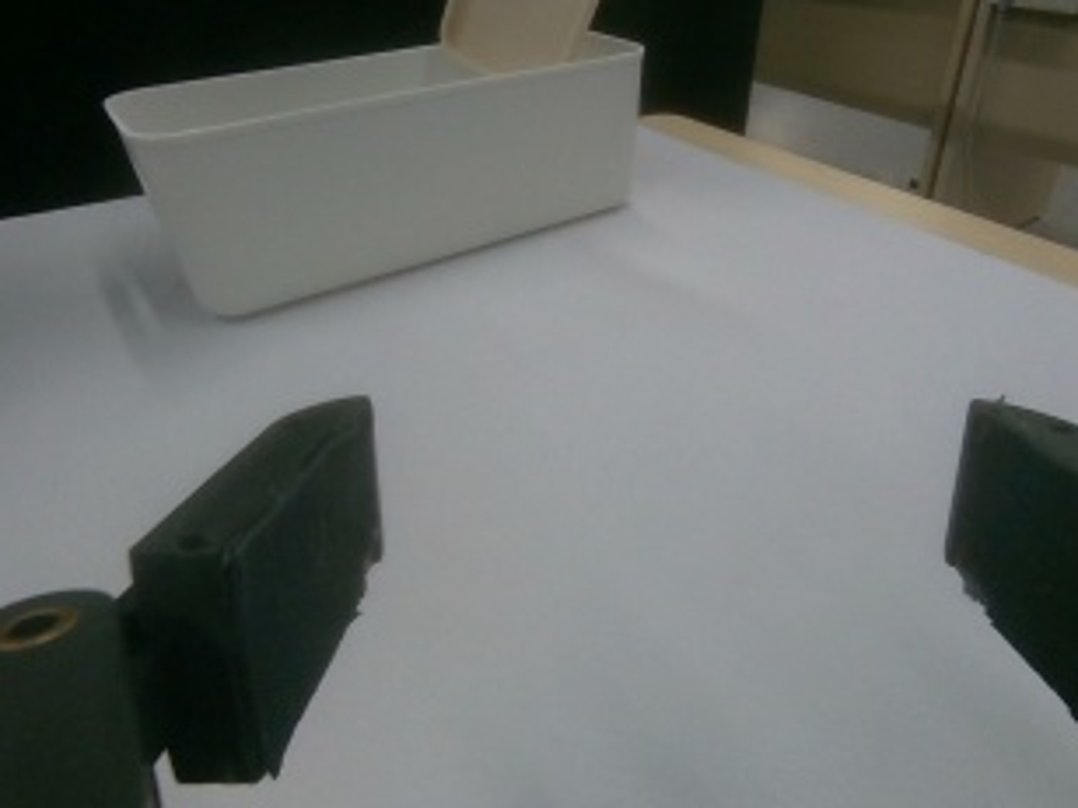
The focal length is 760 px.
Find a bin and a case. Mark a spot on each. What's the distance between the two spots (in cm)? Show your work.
Bin: at (379, 169), depth ≈ 37.1 cm
Case: at (530, 12), depth ≈ 41.7 cm
Difference in the image plane ≈ 12.2 cm
Depth difference = 41.7 - 37.1 = 4.6 cm
Distance = sqrt(difference in the image plane^2 + depth difference^2) = sqrt(12.2^2 + 4.6^2) = 13.0 cm
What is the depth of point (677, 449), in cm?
29.0
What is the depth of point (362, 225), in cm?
37.9
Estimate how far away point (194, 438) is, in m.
0.299
